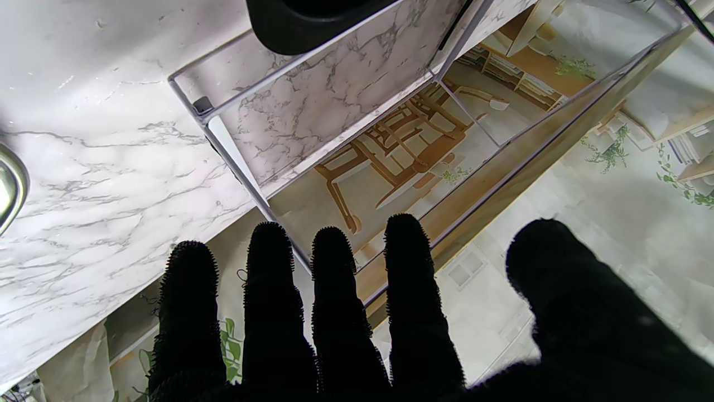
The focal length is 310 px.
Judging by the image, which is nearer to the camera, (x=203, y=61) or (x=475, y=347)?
(x=203, y=61)

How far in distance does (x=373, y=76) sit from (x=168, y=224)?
29.3 cm

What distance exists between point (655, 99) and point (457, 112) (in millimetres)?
609

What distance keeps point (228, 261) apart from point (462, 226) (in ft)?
1.986

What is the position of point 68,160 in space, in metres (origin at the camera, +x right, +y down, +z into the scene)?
(-0.164, -0.025, 0.176)

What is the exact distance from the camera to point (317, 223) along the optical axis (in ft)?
2.440

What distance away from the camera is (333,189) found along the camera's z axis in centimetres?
78.3

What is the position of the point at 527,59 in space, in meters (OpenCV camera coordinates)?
(0.570, -0.462, 0.971)

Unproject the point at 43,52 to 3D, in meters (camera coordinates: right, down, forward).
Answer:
(-0.126, -0.063, 0.123)

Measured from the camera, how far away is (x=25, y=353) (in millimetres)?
351

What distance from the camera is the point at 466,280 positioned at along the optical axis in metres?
0.666

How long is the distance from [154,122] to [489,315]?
68.3 cm

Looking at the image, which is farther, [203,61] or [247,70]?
[247,70]

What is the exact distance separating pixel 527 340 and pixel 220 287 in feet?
2.175

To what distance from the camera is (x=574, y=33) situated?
1029 millimetres

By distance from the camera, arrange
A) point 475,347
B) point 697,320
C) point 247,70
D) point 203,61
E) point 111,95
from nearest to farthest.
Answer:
point 111,95 → point 203,61 → point 247,70 → point 475,347 → point 697,320

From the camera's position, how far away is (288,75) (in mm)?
255

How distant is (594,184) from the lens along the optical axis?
0.804 m

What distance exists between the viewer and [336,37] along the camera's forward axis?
152 mm

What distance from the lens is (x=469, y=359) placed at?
0.618 meters

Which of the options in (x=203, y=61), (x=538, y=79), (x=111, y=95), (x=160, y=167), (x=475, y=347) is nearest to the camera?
(x=111, y=95)

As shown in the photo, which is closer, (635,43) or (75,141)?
(75,141)

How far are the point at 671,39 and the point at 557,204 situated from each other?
60.6 centimetres
